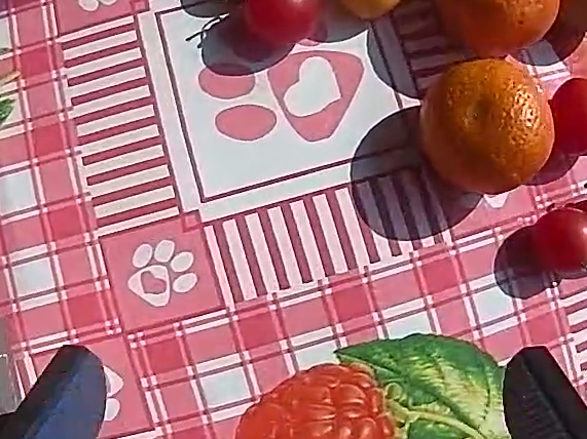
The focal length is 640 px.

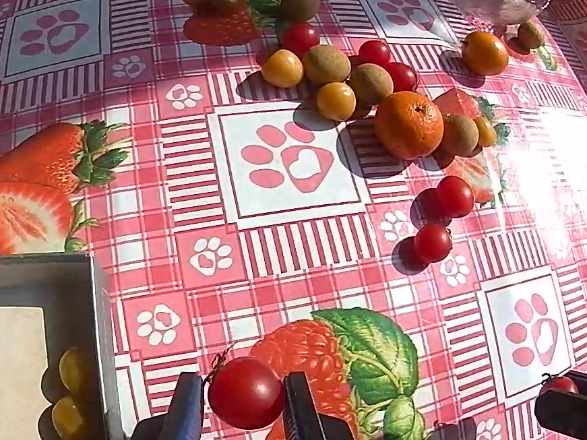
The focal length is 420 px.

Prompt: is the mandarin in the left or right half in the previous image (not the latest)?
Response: right

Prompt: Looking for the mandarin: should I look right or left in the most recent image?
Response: right

